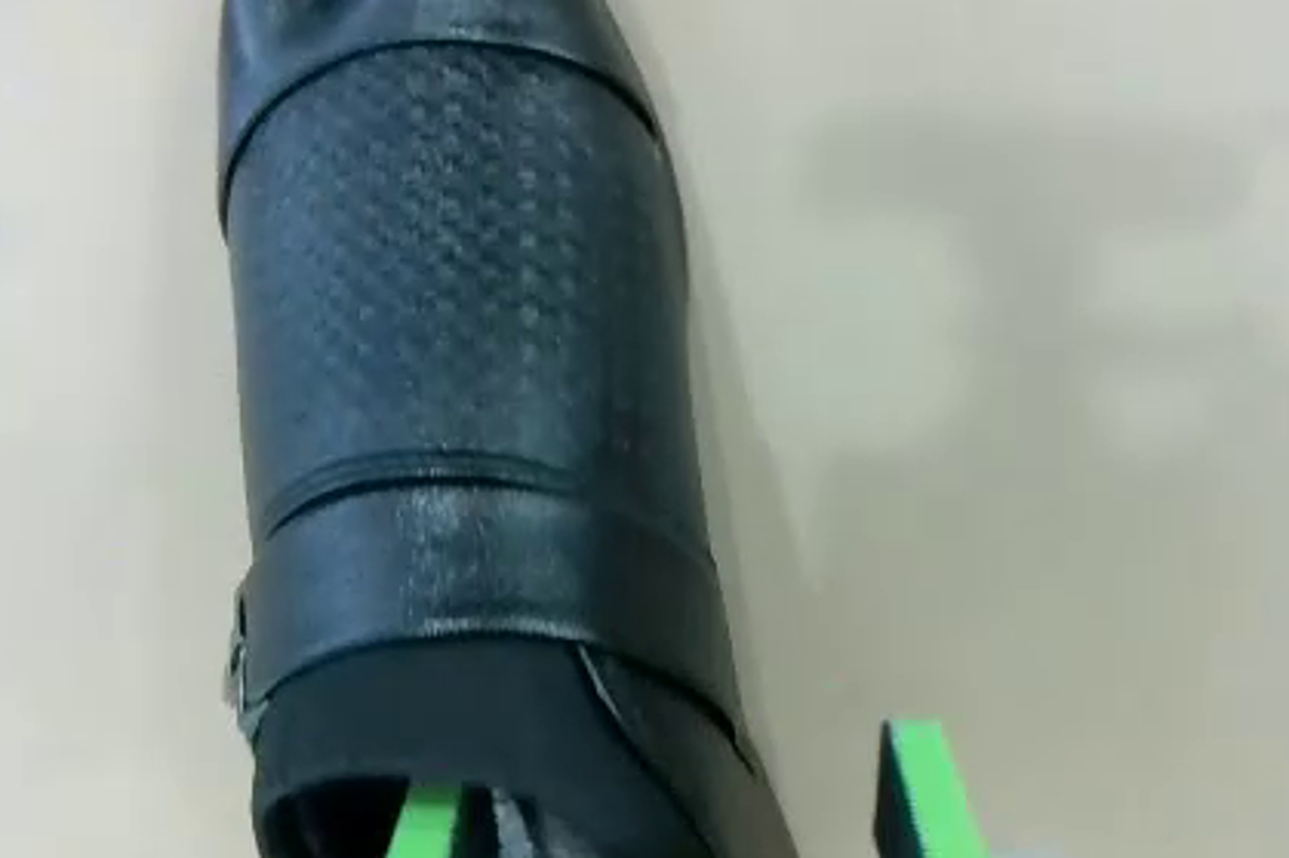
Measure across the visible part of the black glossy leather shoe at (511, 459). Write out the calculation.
Real span ≈ 6.9 cm
Edges: (251, 508), (690, 427)
Span in the image = sqrt((690 - 251)^2 + (508 - 427)^2) = 446 px
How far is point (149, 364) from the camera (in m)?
0.241
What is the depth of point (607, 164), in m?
0.175
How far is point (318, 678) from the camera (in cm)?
14.1
